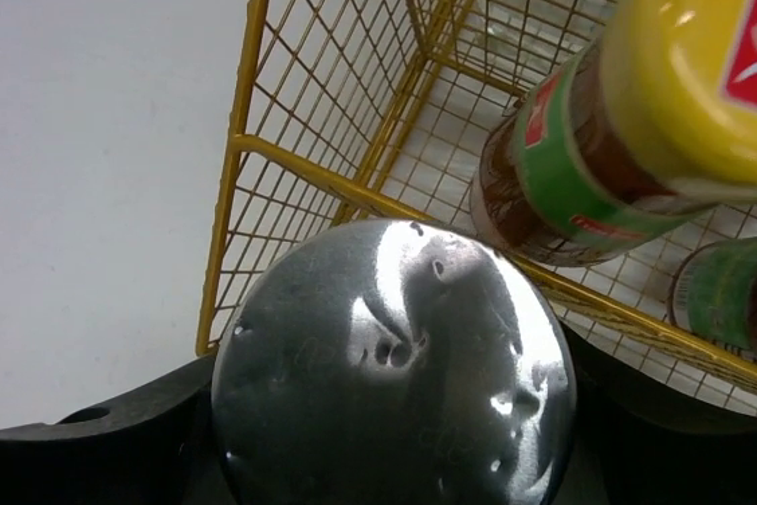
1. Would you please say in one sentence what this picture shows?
The picture shows a shiny silver rounded object between dark gripper parts, in front of a gold wire basket with green-labelled containers inside.
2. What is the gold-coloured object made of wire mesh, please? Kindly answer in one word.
Basket
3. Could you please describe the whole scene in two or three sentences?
A gold-coloured wire basket stands on a pale surface, holding containers with green labels, one of which has a yellow lid. In the foreground, a shiny, dented silver rounded object sits between the dark parts of what looks like a gripper.
